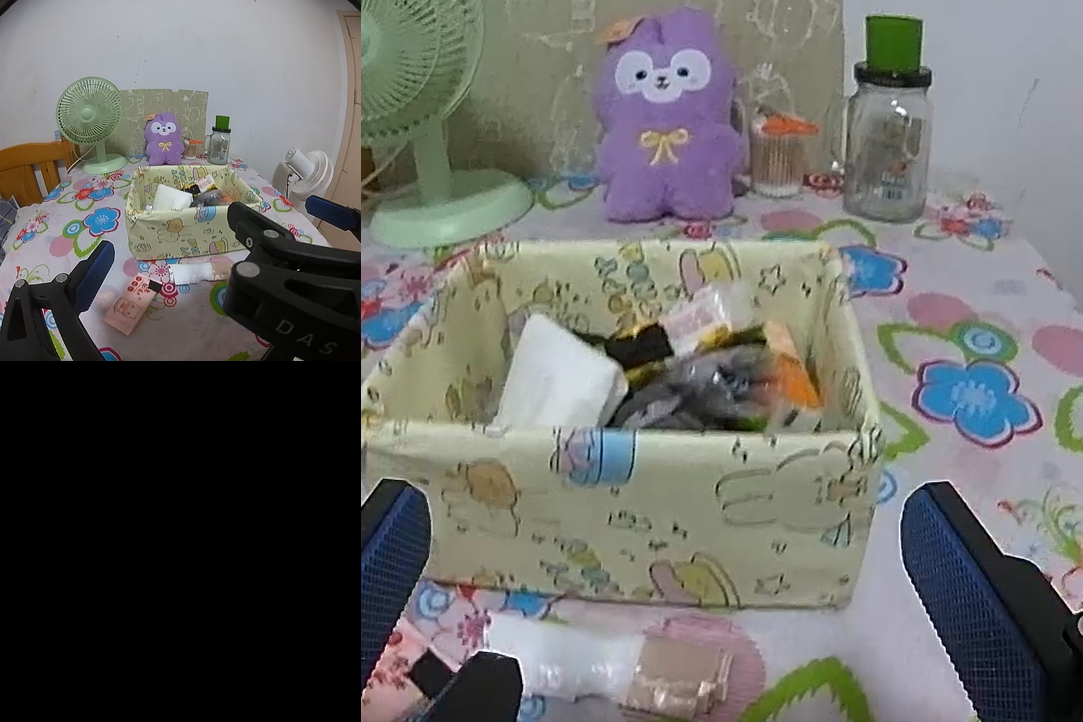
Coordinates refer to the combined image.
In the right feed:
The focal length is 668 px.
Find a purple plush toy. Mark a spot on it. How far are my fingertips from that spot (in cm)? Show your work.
Where the fingertips would meet: at (669, 493), depth: about 12.9 cm
Purple plush toy: at (663, 115), depth: about 58.7 cm
Ahead = object depth - fingertip depth = 58.7 - 12.9 = 45.8 cm
Right of the fingertips: about -0.2 cm
Down from the fingertips: about -21.2 cm
Total distance = sqrt(ahead^2 + right^2 + down^2) = sqrt(45.8^2 + (-0.2)^2 + (-21.2)^2) = 50.5 cm
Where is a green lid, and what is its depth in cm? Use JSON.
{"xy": [892, 45], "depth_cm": 51.6}
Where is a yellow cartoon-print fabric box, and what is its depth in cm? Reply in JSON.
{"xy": [649, 509], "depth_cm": 22.2}
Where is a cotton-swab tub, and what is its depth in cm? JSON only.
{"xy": [777, 152], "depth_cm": 62.8}
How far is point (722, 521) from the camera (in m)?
0.222
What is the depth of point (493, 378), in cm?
35.2
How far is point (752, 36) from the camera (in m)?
0.653
